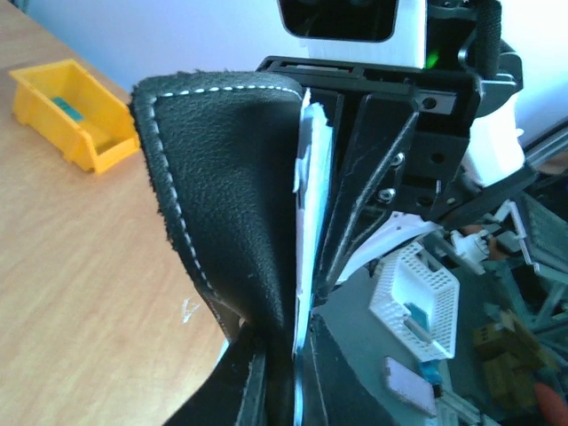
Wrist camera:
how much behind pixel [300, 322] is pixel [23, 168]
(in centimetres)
43.8 centimeters.

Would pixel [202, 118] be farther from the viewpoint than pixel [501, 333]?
No.

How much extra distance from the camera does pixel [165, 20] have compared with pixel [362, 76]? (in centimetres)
54.7 centimeters.

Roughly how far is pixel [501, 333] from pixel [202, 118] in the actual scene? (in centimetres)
335.0 centimeters.

